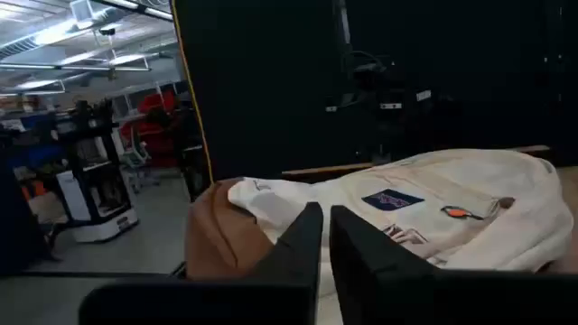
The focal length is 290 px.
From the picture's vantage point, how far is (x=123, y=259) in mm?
2800

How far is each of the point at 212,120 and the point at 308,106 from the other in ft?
1.894

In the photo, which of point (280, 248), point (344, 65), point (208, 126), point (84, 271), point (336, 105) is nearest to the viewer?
point (280, 248)

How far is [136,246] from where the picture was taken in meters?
3.014

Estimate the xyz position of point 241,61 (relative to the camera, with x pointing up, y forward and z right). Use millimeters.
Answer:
(488, 1373, -234)

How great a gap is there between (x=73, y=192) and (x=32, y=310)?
135.3 centimetres

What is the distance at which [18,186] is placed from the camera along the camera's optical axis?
2928 millimetres

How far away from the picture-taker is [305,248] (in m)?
0.068

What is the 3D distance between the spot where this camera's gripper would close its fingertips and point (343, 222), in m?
0.026

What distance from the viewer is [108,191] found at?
347.6cm

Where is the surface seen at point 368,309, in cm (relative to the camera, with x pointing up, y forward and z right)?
(-3.1, 6.2, 1.6)

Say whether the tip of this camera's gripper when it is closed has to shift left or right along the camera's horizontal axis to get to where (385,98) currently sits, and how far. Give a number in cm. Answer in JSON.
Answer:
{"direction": "right", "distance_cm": 17.4}

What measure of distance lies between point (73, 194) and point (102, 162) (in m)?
0.458

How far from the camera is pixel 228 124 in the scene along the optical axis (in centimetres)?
152.8

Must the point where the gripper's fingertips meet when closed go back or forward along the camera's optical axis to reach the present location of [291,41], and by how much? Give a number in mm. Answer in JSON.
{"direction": "forward", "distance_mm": 1126}

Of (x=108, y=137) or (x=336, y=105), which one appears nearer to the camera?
(x=336, y=105)

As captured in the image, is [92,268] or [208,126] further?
[92,268]

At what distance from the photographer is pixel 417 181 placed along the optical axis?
433 millimetres

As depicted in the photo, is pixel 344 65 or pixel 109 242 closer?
pixel 344 65

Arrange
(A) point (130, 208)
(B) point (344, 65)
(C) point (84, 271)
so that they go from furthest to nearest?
1. (A) point (130, 208)
2. (C) point (84, 271)
3. (B) point (344, 65)

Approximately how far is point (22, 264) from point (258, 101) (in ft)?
10.806

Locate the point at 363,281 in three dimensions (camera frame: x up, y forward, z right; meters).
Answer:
(-0.025, 0.063, 0.016)

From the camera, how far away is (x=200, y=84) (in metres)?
1.539

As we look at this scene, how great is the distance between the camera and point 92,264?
281.7 cm

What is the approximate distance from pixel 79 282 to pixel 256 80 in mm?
2503

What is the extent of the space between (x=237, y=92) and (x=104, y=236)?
116.42 inches

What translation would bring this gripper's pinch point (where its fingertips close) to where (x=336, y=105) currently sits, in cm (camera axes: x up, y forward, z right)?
(15.2, 53.5, 8.9)
